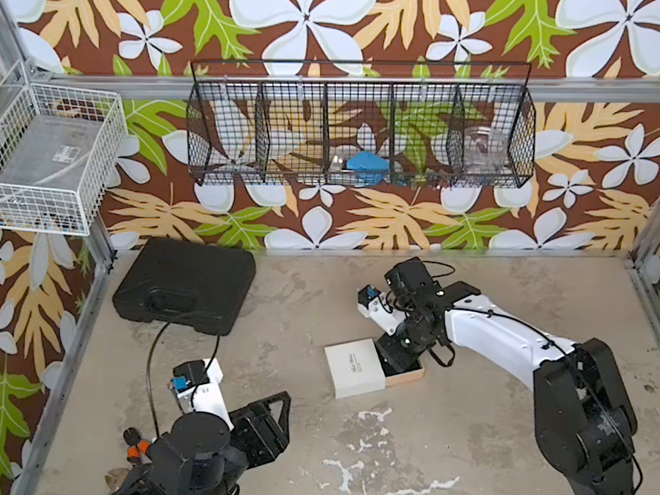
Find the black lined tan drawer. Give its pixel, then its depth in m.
(413, 370), 1.008 m
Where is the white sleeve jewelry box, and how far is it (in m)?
(355, 366), 1.007 m
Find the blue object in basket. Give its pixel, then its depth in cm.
(369, 167), 95.6 cm
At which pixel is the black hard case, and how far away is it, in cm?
(184, 281), 112.5 cm
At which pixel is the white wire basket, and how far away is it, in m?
(41, 154), 0.868 m
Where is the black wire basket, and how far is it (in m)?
(291, 122), 0.996 m
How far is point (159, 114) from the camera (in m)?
1.005
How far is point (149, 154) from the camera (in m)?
1.069
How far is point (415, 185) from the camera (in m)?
0.953
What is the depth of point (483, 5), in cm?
85.6
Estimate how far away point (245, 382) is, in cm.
102.5
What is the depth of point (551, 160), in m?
1.087
